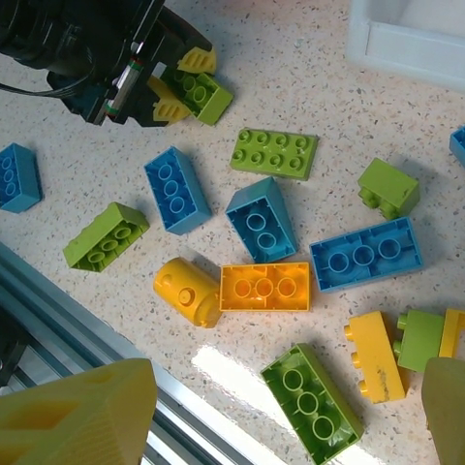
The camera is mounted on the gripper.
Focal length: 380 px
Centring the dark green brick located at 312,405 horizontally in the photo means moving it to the left.
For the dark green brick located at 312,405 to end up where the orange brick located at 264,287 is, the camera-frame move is 3.0 centimeters to the left, 6.8 centimeters up and 2.7 centimeters forward.
